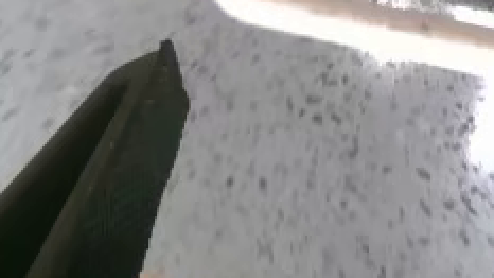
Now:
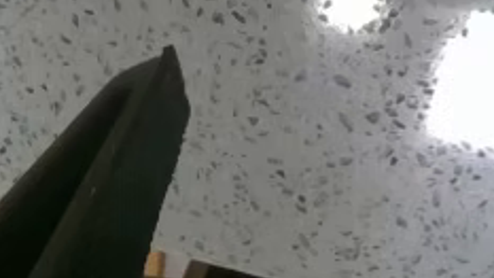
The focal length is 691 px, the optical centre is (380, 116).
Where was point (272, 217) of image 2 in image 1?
out of view
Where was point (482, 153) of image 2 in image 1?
out of view
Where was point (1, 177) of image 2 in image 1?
hidden
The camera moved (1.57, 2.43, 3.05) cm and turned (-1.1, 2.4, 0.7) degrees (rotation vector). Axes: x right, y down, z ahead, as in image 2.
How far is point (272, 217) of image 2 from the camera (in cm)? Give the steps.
In image 1: out of view, so can't triangulate
Depth by eye ≈ 22.2 cm
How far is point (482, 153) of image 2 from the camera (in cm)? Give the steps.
In image 1: out of view, so can't triangulate
Depth by eye ≈ 20.1 cm
